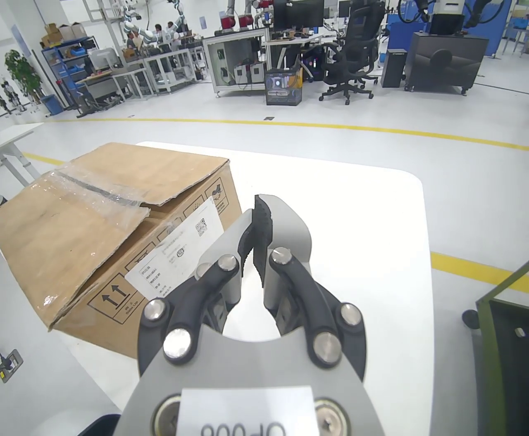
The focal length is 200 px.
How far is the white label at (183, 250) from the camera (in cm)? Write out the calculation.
True size ≈ 12.7 cm
Edge pixels: (139, 292), (219, 218)
Apparent size = √((219 − 139)² + (292 − 218)²) = 109 px
Depth = focal length × true size / apparent size = 200 × 12.7 / 109 = 23.3 cm
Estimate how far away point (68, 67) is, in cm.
407.1
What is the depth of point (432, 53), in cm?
232.2
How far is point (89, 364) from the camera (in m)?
0.250
